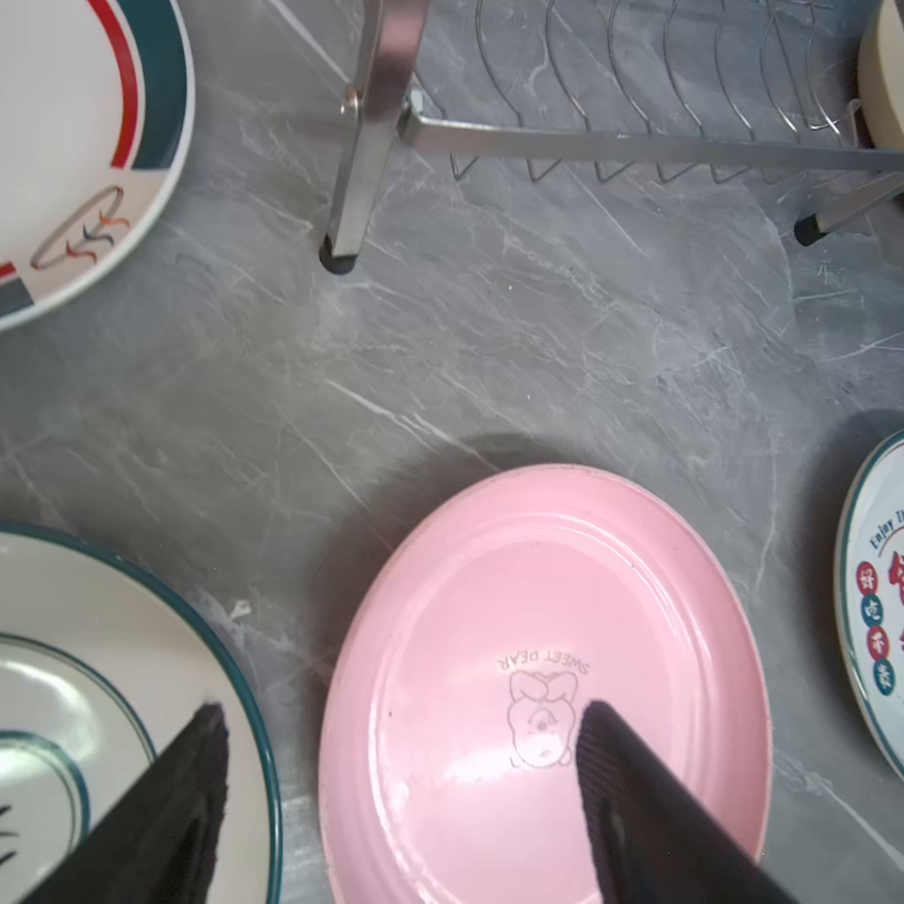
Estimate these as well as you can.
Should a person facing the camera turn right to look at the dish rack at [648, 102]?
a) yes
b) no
b
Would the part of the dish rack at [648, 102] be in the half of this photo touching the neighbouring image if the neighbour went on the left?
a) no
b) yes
a
